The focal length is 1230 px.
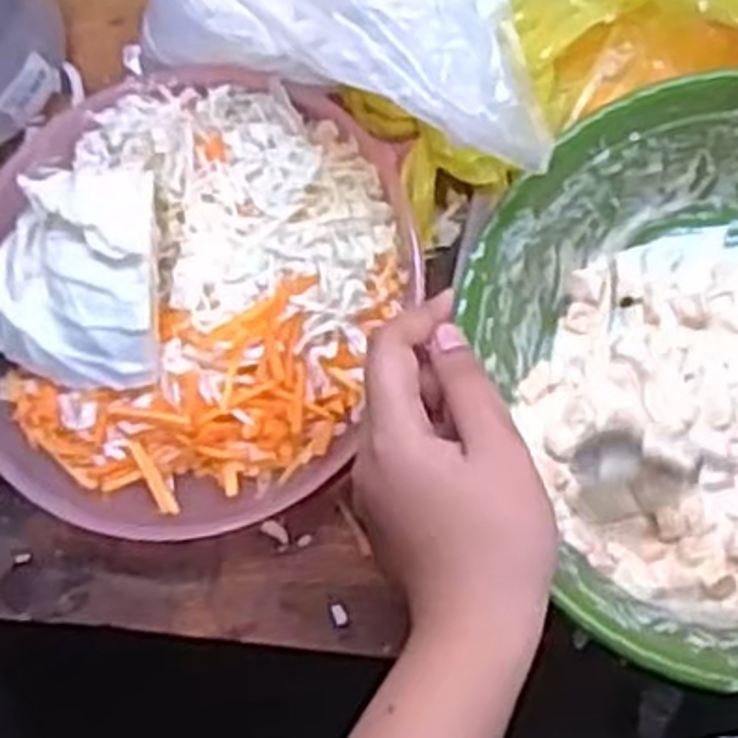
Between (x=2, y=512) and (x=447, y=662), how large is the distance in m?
0.260

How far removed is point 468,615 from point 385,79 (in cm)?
19.8

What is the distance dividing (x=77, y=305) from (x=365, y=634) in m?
0.194

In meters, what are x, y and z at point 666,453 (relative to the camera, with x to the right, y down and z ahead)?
(0.108, 0.030, 0.445)

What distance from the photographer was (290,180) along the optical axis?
0.566 meters

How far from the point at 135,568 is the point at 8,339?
0.389 ft

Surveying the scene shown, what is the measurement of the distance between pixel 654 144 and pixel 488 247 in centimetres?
9.1

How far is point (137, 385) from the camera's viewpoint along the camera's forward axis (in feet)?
1.870

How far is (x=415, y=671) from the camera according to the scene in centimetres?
43.6

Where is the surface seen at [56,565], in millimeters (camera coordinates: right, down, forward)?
(-139, 86, 600)

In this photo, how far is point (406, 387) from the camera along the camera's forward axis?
0.471 m

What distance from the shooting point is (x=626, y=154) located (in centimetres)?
52.1

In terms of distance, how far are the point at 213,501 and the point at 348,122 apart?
0.603ft

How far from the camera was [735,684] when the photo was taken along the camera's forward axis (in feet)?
1.481

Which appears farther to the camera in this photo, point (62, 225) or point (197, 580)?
point (197, 580)

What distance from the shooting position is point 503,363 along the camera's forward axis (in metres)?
0.524

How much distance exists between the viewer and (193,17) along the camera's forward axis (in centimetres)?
55.3

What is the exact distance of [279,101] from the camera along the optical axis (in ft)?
1.931

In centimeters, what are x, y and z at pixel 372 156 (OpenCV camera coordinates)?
(0.2, -10.2, 58.2)
